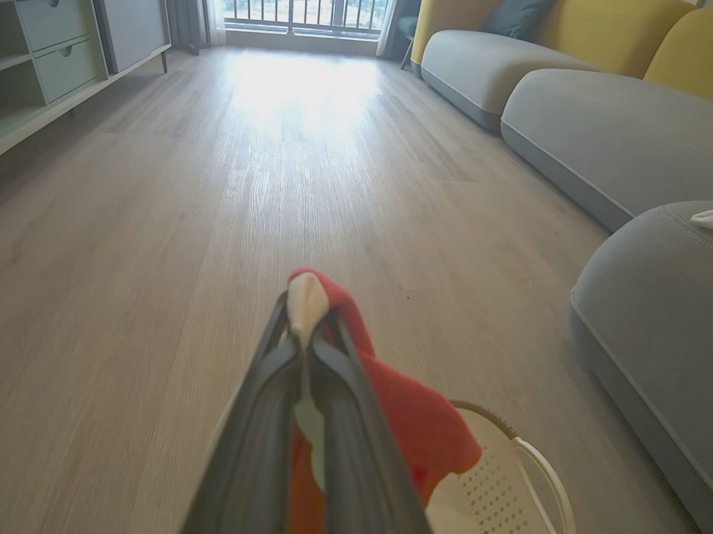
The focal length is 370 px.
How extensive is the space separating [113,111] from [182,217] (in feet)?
3.507

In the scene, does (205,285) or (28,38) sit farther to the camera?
(28,38)

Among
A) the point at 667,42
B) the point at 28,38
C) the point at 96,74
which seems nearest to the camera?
the point at 28,38

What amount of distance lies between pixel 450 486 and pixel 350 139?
140.3 cm

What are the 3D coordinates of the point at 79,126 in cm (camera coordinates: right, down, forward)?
(-120.3, -61.3, 140.7)

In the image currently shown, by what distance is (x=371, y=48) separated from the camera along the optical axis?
3336 millimetres

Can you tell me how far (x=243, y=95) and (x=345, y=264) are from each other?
155.0cm

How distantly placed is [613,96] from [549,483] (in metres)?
1.274

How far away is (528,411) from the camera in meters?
0.669

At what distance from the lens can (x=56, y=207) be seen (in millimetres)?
946

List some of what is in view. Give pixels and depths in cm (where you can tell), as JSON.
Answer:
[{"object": "basket", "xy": [512, 474], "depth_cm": 45.7}, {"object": "garment", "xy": [408, 423]}]

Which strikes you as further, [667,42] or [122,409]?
[667,42]

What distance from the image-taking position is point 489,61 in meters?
1.790

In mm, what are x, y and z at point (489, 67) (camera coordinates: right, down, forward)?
(635, -964, 1765)

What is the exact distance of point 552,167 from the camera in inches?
54.46

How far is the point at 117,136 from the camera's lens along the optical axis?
1367 millimetres

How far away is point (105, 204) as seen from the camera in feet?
3.246

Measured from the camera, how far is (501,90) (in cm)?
171.3
